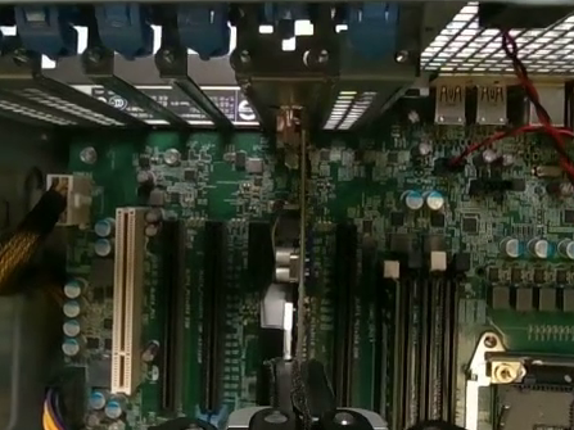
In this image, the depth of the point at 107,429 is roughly 24.5 centimetres.
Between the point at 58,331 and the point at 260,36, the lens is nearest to the point at 260,36.
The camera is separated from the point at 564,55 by 17.6 centimetres.
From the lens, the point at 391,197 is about 24.2 centimetres away.
